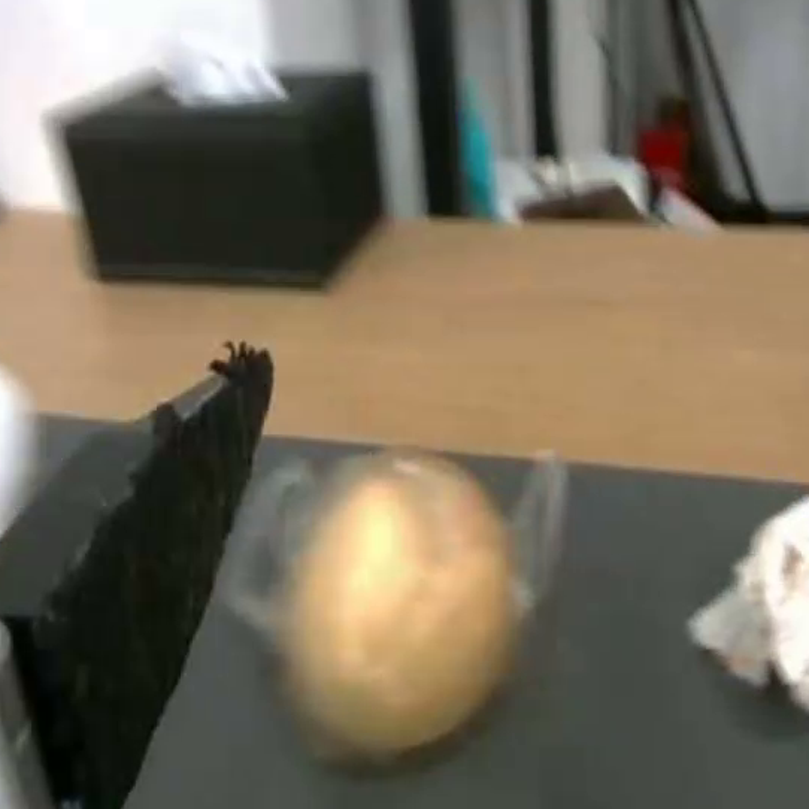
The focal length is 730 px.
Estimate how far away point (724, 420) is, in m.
0.380
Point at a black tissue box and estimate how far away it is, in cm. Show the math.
Position in the image: (258, 193)
Edge pixels: (75, 186), (380, 176)
Size in pixels = sqrt((380 - 75)^2 + (186 - 176)^2) = 305 px
True size ≈ 22.0 cm
Distance = focal length * true size / size in pixels = 730 * 22.0 / 305 = 52.7 cm
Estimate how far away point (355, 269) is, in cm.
55.4
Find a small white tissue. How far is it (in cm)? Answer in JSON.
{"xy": [785, 618], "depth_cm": 22.9}
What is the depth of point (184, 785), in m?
0.244
